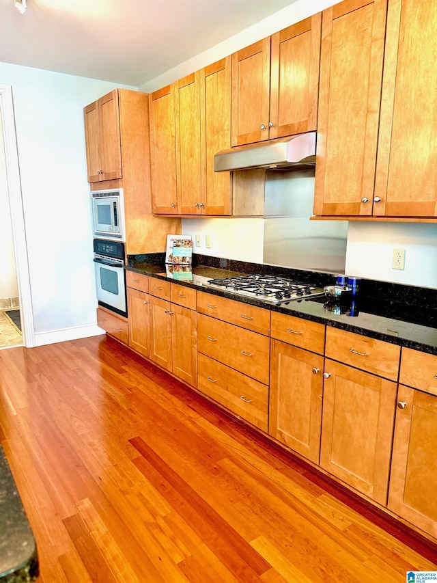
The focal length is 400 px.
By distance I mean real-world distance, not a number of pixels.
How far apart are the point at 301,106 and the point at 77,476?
7.71ft

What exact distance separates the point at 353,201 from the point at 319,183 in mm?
236

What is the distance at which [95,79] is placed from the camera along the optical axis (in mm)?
4129

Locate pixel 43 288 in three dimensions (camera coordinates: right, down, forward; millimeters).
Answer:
(-1808, -35, 4156)

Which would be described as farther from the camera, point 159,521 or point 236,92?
point 236,92

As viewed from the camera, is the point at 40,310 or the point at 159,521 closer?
the point at 159,521

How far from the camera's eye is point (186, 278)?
3104 mm

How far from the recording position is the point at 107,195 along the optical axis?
12.7 ft

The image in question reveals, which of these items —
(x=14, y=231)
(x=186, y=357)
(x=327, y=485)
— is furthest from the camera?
(x=14, y=231)

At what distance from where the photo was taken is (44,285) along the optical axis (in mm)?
4164

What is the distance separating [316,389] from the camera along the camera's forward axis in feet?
6.61

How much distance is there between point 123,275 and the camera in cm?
381

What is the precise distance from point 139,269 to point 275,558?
2.47 metres

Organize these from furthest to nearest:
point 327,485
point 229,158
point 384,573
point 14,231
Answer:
point 14,231 → point 229,158 → point 327,485 → point 384,573

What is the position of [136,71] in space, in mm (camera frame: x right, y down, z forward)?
(-785, -2114, 3871)

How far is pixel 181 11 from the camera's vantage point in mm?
2646

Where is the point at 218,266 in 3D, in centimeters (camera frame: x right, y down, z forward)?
(0, -22, 358)

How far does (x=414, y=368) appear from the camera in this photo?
62.2 inches

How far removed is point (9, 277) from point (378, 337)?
539 cm

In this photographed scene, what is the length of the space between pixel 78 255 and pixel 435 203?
356cm

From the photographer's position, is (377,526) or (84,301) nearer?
(377,526)

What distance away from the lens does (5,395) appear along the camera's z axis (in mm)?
3105

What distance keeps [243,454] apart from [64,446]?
1.08 meters
